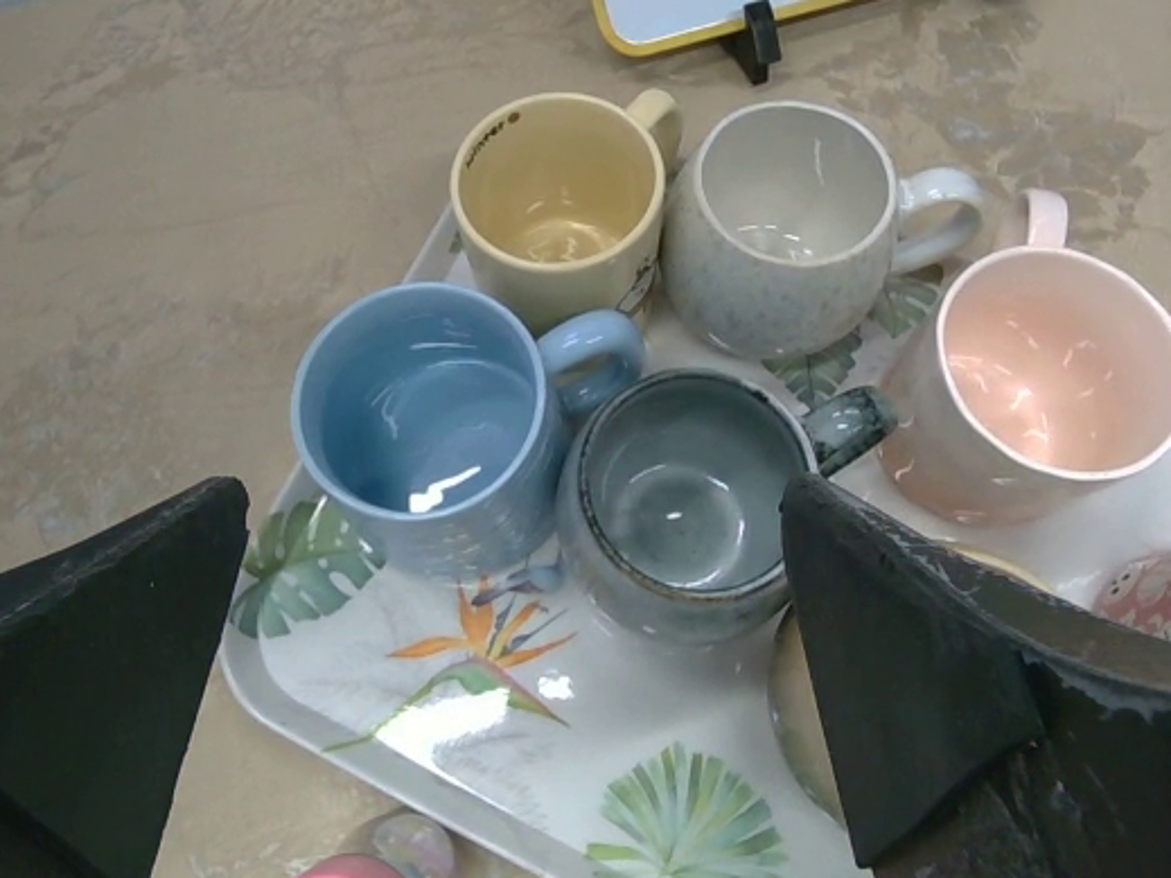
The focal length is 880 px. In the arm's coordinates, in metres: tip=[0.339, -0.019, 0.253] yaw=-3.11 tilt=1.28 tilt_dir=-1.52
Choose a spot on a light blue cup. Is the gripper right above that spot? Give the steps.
Light blue cup: pixel (427, 425)
Going straight down, the gripper lands at: (565, 654)
Offset right in the picture ~ -0.057 m
Offset up in the picture ~ 0.093 m
Picture right, in the arm's axes = (cos(yaw), sin(yaw)) = (cos(-3.11), sin(-3.11)) = (-1.000, -0.032)
Picture up, in the arm's axes = (-sin(yaw), cos(yaw)) = (0.032, -1.000)
Move = offset right * picture right + offset up * picture up = -0.057 * (-1.000, -0.032) + 0.093 * (0.032, -1.000) = (0.060, -0.091) m
Target = tip + move = (0.339, -0.019) + (0.060, -0.091) = (0.399, -0.110) m
Distance to move = sqrt(0.060**2 + (-0.091)**2) = 0.109 m
Lined up (within 0.02 m)? 0.109 >= 0.02, so no
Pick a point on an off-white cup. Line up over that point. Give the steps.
Off-white cup: pixel (799, 231)
Going straight down, the gripper lands at: (565, 654)
Offset right in the picture ~ 0.105 m
Offset up in the picture ~ 0.169 m
Picture right, in the arm's axes = (cos(yaw), sin(yaw)) = (cos(-3.11), sin(-3.11)) = (-1.000, -0.032)
Picture up, in the arm's axes = (-sin(yaw), cos(yaw)) = (0.032, -1.000)
Move = offset right * picture right + offset up * picture up = 0.105 * (-1.000, -0.032) + 0.169 * (0.032, -1.000) = (-0.100, -0.172) m
Target = tip + move = (0.339, -0.019) + (-0.100, -0.172) = (0.239, -0.191) m
Distance to move = sqrt((-0.100)**2 + (-0.172)**2) = 0.199 m
Lined up before moving (within 0.02 m)? 0.199 >= 0.02, so no
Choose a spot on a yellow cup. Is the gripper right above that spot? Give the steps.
Yellow cup: pixel (558, 208)
Going straight down, the gripper lands at: (565, 654)
Offset right in the picture ~ 0.001 m
Offset up in the picture ~ 0.182 m
Picture right, in the arm's axes = (cos(yaw), sin(yaw)) = (cos(-3.11), sin(-3.11)) = (-1.000, -0.032)
Picture up, in the arm's axes = (-sin(yaw), cos(yaw)) = (0.032, -1.000)
Move = offset right * picture right + offset up * picture up = 0.001 * (-1.000, -0.032) + 0.182 * (0.032, -1.000) = (0.005, -0.182) m
Target = tip + move = (0.339, -0.019) + (0.005, -0.182) = (0.344, -0.201) m
Distance to move = sqrt(0.005**2 + (-0.182)**2) = 0.182 m
Lined up (within 0.02 m)? 0.182 >= 0.02, so no
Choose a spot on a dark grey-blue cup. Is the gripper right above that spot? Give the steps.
Dark grey-blue cup: pixel (687, 499)
Going straight down, the gripper lands at: (565, 654)
Offset right in the picture ~ 0.052 m
Offset up in the picture ~ 0.057 m
Picture right, in the arm's axes = (cos(yaw), sin(yaw)) = (cos(-3.11), sin(-3.11)) = (-1.000, -0.032)
Picture up, in the arm's axes = (-sin(yaw), cos(yaw)) = (0.032, -1.000)
Move = offset right * picture right + offset up * picture up = 0.052 * (-1.000, -0.032) + 0.057 * (0.032, -1.000) = (-0.050, -0.059) m
Target = tip + move = (0.339, -0.019) + (-0.050, -0.059) = (0.289, -0.078) m
Distance to move = sqrt((-0.050)**2 + (-0.059)**2) = 0.077 m
Lined up (within 0.02 m)? 0.077 >= 0.02, so no
